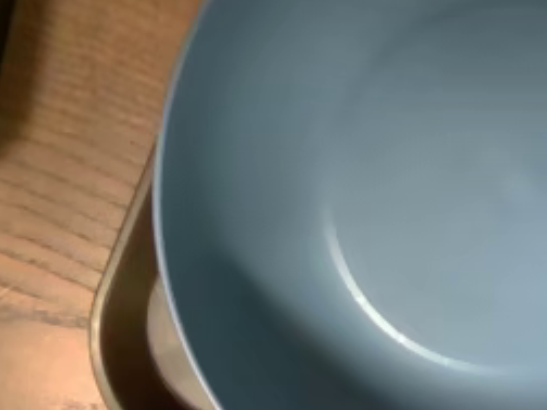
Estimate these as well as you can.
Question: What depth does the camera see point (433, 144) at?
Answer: 21.1cm

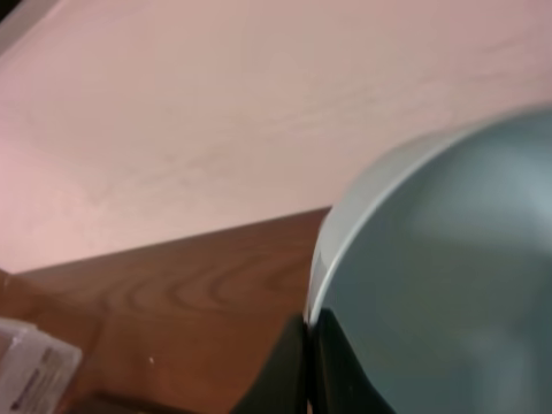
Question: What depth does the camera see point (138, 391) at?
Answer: 52.4cm

